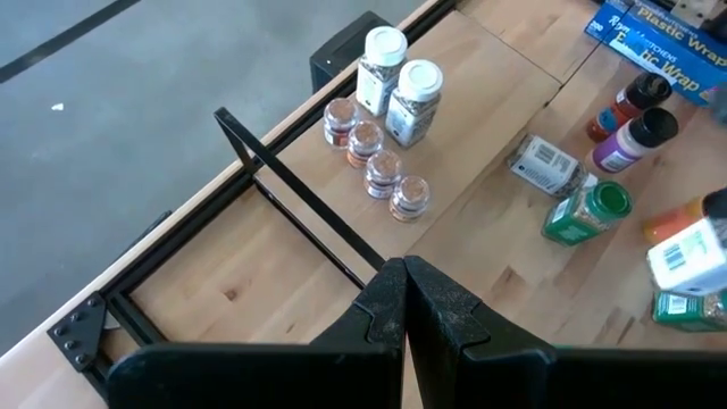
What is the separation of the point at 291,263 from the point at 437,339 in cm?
40.9

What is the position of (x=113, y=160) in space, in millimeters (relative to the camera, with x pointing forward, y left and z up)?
(1423, 987, 183)

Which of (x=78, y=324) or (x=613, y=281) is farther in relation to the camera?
(x=613, y=281)

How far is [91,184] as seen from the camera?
138.5 centimetres

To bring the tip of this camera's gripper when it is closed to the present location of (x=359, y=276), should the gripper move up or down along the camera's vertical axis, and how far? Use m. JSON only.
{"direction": "down", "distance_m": 0.059}

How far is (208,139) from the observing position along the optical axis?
58.00 inches

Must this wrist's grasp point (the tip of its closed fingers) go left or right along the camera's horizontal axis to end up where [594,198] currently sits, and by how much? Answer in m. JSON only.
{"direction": "right", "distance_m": 0.238}

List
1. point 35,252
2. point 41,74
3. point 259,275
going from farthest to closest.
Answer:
point 41,74, point 35,252, point 259,275

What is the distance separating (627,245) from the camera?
492 millimetres

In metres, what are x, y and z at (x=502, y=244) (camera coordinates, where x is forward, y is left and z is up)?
(0.483, -0.180, -0.049)

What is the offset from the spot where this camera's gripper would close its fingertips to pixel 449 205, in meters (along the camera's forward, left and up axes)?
(0.340, -0.092, 0.022)

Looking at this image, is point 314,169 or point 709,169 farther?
point 709,169

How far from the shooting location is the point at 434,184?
458mm

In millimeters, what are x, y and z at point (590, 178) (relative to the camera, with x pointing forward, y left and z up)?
(478, -293, 38)

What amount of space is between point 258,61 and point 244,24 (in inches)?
9.45

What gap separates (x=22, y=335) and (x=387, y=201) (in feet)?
4.66

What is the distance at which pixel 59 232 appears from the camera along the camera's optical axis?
1.32 metres

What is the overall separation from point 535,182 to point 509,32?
0.28 m

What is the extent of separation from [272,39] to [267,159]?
1591mm

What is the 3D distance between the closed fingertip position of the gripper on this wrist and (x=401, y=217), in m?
0.32

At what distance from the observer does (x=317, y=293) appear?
449mm

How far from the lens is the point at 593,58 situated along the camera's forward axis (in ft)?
2.00

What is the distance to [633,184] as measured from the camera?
0.53 m

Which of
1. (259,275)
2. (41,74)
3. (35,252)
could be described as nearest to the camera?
(259,275)

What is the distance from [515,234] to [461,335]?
0.47 meters

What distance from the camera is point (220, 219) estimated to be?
1.561 feet
